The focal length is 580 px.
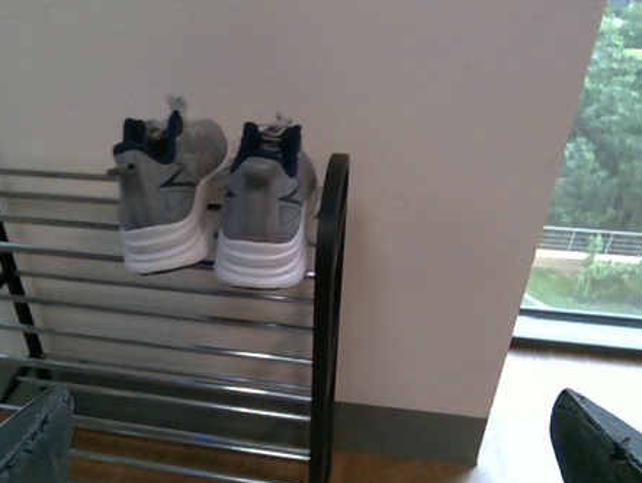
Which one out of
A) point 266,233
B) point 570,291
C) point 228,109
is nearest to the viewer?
point 266,233

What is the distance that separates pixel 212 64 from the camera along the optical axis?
553 millimetres

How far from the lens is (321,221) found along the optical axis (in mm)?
450

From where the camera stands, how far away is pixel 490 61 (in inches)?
21.34

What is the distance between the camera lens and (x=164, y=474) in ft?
2.850

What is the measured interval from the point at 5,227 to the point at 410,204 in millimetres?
491

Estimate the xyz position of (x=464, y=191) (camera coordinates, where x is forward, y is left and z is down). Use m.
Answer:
(0.607, -0.144, -0.050)

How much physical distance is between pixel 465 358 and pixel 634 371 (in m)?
0.613

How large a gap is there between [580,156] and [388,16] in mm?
590

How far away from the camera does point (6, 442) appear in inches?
2.98

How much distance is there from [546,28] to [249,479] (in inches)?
27.58

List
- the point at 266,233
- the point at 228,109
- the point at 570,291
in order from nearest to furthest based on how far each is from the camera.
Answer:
1. the point at 266,233
2. the point at 228,109
3. the point at 570,291

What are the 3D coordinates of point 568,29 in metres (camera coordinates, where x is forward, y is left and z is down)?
(0.527, -0.211, -0.181)

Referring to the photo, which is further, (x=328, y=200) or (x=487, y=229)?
(x=487, y=229)

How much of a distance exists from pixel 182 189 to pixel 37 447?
0.417 meters

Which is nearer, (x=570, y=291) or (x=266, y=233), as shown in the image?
(x=266, y=233)

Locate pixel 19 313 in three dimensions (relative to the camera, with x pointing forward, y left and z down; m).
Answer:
(0.746, 0.410, 0.097)

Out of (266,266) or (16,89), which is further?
(16,89)

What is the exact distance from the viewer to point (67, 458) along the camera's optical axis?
3.63 inches

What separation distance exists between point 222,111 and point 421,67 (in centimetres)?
19.2

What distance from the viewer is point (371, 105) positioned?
22.24 inches

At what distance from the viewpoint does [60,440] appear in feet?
0.289

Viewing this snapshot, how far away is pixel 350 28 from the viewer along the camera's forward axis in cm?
53.1
